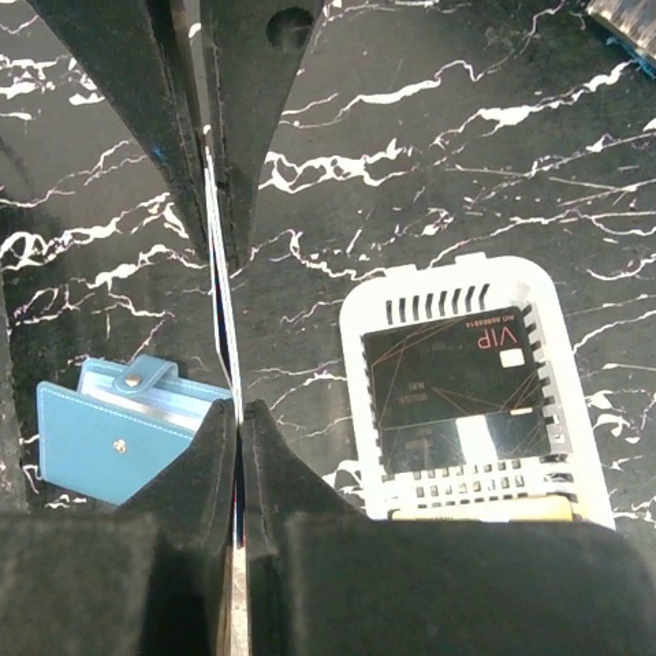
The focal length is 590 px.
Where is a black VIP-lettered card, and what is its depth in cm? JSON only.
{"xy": [454, 379], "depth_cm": 31.9}
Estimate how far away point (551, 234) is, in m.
0.336
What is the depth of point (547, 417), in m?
0.309
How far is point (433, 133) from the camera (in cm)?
36.3
